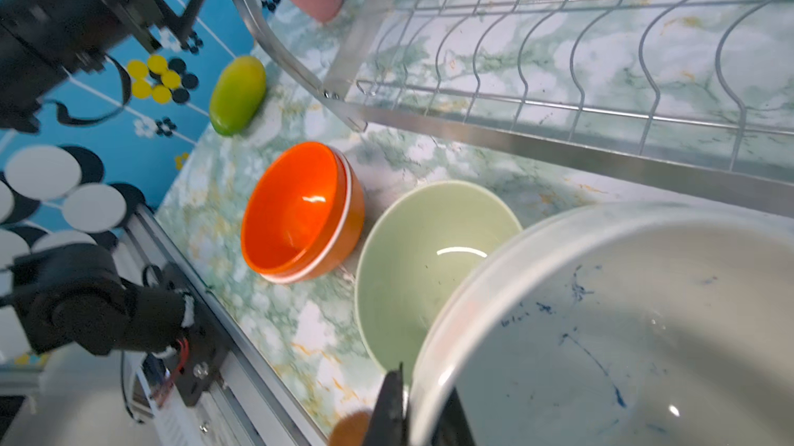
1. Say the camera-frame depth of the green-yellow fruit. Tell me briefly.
Somewhere near 19.7 in.
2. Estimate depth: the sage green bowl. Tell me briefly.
Approximately 10.3 in.
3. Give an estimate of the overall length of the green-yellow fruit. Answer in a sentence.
That's around 4.7 in.
